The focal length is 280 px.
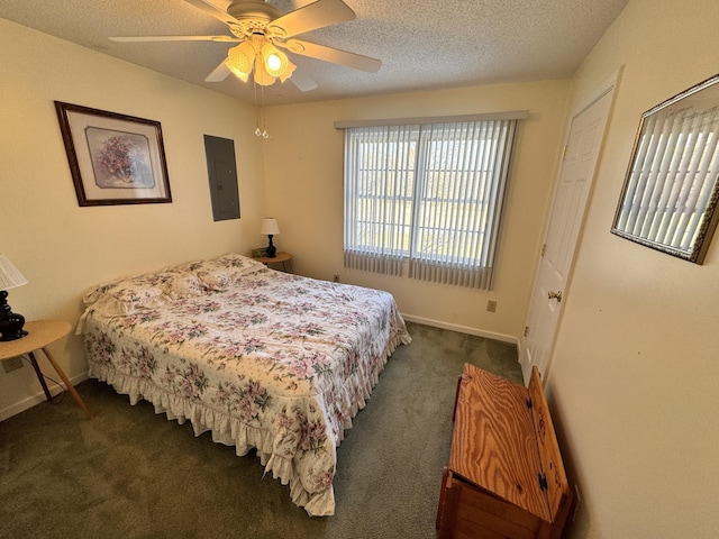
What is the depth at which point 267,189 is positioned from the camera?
145 inches

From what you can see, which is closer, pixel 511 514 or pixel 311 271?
pixel 511 514

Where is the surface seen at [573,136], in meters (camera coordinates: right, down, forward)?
(1.52, -0.94, 1.98)

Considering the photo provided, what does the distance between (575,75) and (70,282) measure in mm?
4079

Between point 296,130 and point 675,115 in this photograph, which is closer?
point 675,115

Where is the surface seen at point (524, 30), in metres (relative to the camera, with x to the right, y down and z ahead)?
(0.95, -1.38, 1.61)

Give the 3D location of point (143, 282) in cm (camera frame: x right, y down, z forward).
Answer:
(-175, 10, 227)

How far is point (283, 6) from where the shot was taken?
4.71 ft

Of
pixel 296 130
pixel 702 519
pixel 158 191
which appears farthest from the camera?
pixel 296 130

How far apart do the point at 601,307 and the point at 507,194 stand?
1716mm

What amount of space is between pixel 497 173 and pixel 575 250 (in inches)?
51.3

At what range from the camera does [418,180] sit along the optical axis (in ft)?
9.37

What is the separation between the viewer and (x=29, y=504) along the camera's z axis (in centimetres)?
135

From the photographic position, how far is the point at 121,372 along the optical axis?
1.95m

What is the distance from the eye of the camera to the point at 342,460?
5.35 ft

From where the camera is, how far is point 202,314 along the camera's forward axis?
206 centimetres

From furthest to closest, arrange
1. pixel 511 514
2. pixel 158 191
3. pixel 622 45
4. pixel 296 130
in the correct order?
pixel 296 130 > pixel 158 191 > pixel 622 45 > pixel 511 514

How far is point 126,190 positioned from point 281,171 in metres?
1.67

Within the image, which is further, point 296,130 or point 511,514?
point 296,130

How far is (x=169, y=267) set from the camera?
8.69ft

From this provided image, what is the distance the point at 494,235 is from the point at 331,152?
198 cm

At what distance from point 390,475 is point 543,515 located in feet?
2.54

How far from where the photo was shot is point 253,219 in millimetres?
3572
